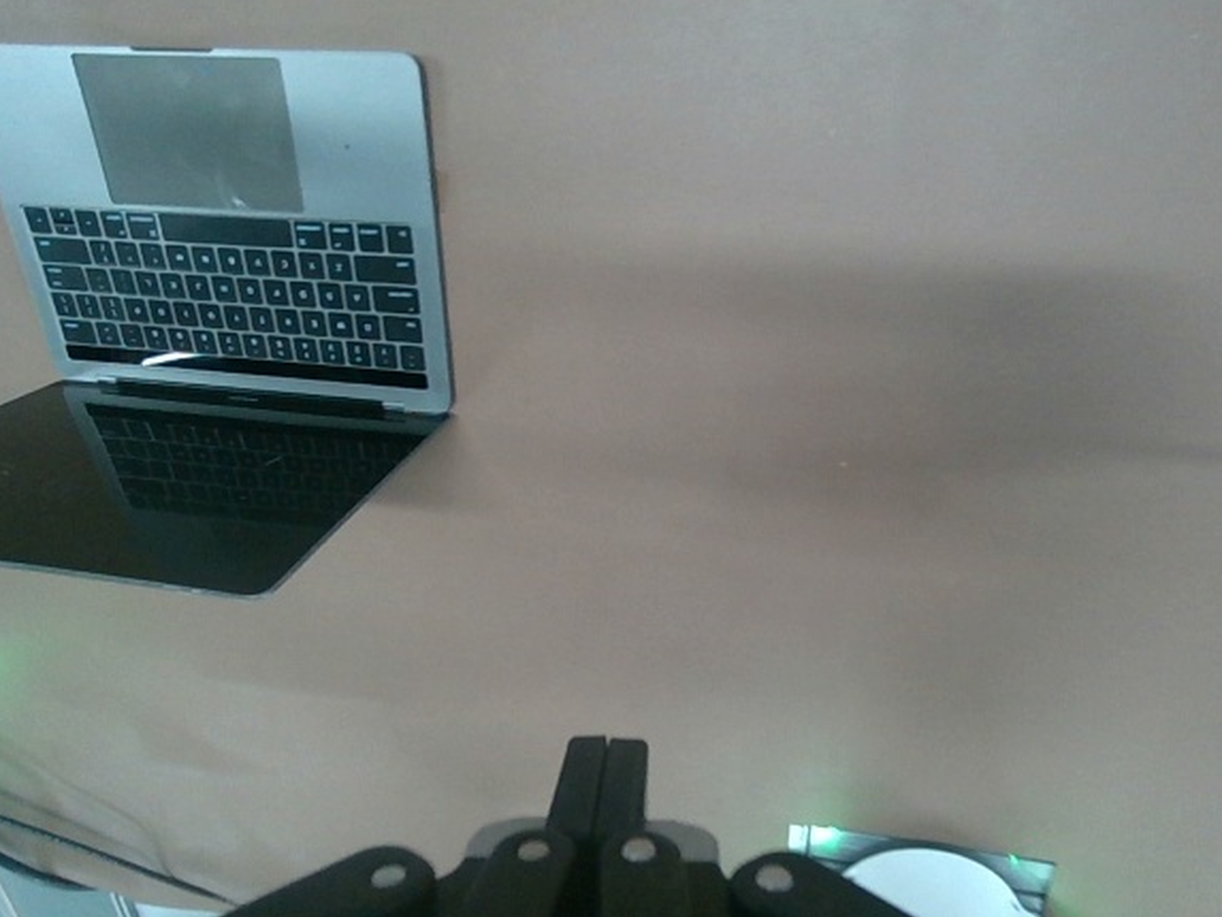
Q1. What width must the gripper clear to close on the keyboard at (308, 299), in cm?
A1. 10.4 centimetres.

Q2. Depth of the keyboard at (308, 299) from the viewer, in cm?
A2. 52.3 centimetres.

